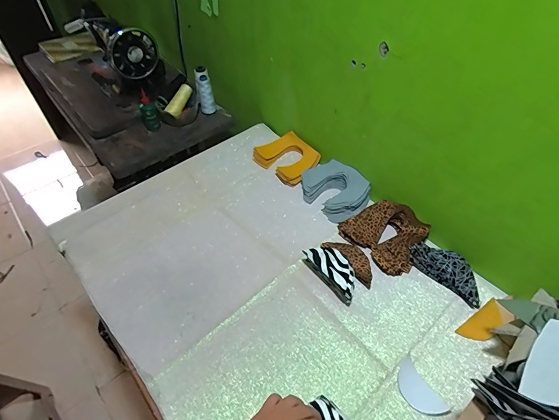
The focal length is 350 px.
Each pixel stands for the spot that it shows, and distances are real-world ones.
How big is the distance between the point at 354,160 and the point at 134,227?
523mm

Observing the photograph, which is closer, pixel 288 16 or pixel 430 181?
pixel 430 181

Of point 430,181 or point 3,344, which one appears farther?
point 3,344

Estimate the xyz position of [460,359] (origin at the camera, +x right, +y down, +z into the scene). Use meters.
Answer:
(0.304, 0.250, 0.587)

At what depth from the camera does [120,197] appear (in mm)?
834

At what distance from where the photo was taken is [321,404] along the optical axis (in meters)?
0.537

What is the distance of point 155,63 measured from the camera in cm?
103.7

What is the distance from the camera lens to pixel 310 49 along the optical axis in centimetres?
76.0

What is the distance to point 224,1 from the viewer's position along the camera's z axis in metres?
0.917

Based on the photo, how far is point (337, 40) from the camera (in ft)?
2.220

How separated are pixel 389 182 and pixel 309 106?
26.5 cm

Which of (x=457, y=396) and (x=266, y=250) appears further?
(x=266, y=250)

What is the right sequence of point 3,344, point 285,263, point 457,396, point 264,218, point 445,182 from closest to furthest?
point 457,396 → point 445,182 → point 285,263 → point 264,218 → point 3,344

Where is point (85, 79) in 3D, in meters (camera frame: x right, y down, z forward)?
(-0.645, -0.432, 1.162)

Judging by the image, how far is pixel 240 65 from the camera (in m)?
1.007

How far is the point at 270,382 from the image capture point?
56.6 cm

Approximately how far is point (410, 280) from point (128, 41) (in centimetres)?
91.5

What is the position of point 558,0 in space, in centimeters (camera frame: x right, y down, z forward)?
(31.5, -23.6, 39.6)

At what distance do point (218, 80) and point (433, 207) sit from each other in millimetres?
771

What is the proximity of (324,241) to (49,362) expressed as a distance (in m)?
1.194

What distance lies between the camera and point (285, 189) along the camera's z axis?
0.862 meters

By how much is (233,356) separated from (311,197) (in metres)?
0.396

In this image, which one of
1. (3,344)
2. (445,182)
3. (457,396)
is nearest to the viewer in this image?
(457,396)
